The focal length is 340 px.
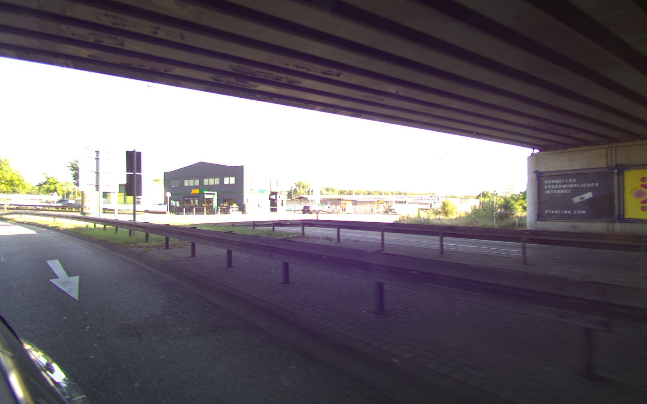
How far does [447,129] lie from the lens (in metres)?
16.0

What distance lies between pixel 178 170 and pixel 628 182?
57.1 metres

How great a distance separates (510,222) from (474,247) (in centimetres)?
1445

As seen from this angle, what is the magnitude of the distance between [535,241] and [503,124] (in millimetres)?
9130

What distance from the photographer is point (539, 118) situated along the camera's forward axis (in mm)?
15079

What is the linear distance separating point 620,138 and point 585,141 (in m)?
2.60

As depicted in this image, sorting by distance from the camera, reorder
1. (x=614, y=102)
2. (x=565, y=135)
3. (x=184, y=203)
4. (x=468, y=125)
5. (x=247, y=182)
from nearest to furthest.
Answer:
(x=614, y=102) < (x=468, y=125) < (x=565, y=135) < (x=247, y=182) < (x=184, y=203)

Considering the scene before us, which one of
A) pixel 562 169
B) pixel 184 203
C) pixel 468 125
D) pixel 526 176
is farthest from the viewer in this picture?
pixel 184 203

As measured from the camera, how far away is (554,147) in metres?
20.9

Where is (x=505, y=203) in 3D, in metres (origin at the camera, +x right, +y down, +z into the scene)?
(14.60, 0.17, 26.21)

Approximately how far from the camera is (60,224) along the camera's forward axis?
76.0 feet

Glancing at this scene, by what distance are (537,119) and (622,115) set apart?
10.7 feet

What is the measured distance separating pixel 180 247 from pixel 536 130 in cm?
1671

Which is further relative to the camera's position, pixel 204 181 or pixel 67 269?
pixel 204 181

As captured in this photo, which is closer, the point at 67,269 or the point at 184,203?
the point at 67,269

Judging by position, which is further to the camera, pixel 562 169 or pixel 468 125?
pixel 562 169

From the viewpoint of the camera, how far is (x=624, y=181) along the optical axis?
57.1ft

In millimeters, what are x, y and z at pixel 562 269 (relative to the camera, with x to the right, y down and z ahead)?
(4862, 1335, 6701)

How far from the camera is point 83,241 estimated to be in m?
14.1

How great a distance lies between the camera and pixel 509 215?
2600cm

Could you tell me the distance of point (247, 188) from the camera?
52.2m

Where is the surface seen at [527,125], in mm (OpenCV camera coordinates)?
(10080, -3544, 16233)

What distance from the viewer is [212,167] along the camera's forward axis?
179 feet
